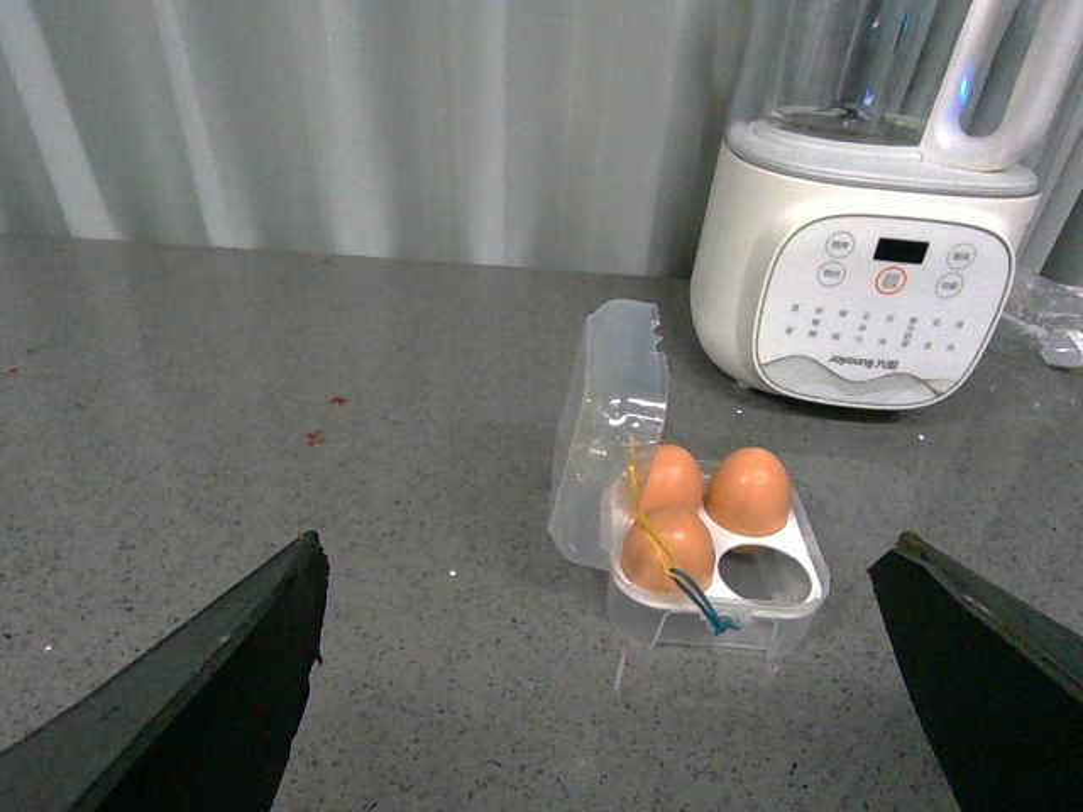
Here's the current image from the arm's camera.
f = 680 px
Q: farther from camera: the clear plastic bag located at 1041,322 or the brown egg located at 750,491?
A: the clear plastic bag
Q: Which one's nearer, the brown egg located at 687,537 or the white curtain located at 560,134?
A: the brown egg
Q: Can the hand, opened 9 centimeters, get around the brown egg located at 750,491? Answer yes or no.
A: yes
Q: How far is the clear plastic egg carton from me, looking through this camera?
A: 31.6 centimeters
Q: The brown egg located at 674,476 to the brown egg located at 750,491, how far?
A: 3.7 centimeters
